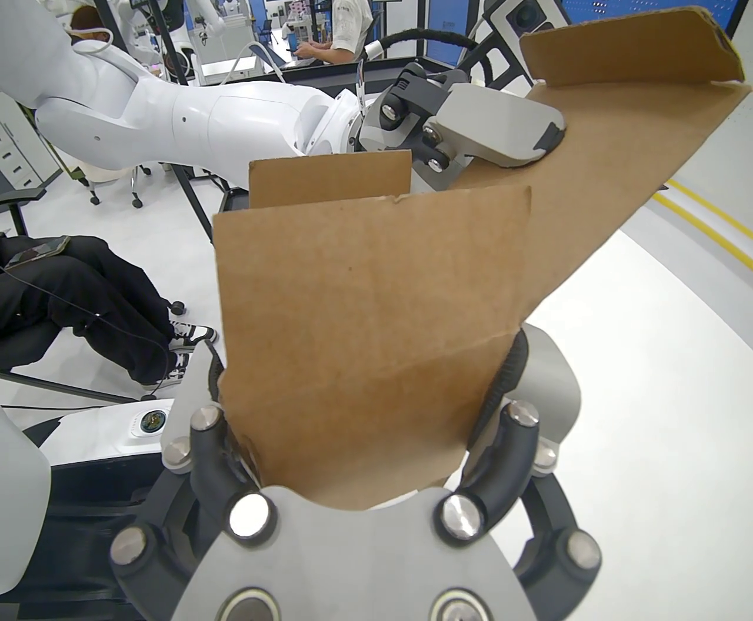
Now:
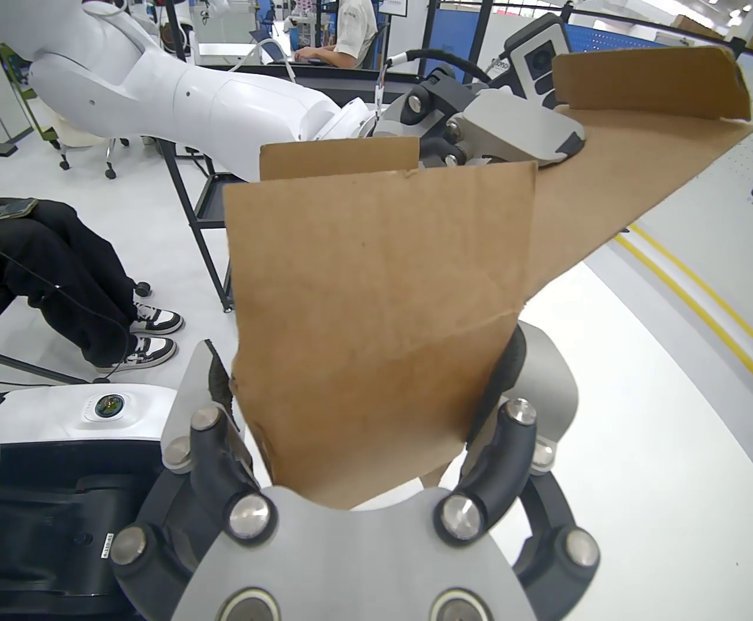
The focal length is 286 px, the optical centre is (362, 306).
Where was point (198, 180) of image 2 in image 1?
[216, 197]
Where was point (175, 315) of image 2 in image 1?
[209, 329]
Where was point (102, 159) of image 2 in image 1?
[128, 190]
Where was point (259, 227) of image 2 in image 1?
moved
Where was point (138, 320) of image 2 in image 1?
[176, 337]
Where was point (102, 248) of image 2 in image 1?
[135, 274]
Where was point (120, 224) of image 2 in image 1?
[151, 249]
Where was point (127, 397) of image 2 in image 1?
[168, 412]
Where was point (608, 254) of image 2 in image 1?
[645, 217]
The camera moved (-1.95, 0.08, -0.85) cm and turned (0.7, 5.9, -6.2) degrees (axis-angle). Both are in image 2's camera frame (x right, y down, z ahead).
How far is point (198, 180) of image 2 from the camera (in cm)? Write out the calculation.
In image 1: (216, 197)
Lens distortion: small
Without the rotation = (216, 197) rotated by (-0.7, -5.9, 6.2) degrees = (191, 177)
Parallax in x = 191 − 198 = -7 px, too small to triangulate
Depth by eye ≈ 173.7 cm
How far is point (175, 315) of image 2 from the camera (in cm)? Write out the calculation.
In image 1: (209, 329)
Lens distortion: small
Without the rotation = (209, 329) rotated by (-0.7, -5.9, 6.2) degrees = (167, 315)
Parallax in x = 167 − 175 = -8 px, too small to triangulate
Depth by eye ≈ 95.7 cm
